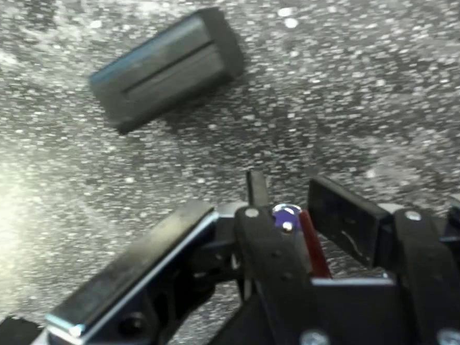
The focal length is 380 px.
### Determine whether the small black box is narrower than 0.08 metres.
yes

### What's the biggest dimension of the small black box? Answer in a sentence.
My estimate is 0.093 metres.

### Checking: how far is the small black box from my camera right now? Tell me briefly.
Somewhere near 0.215 metres.

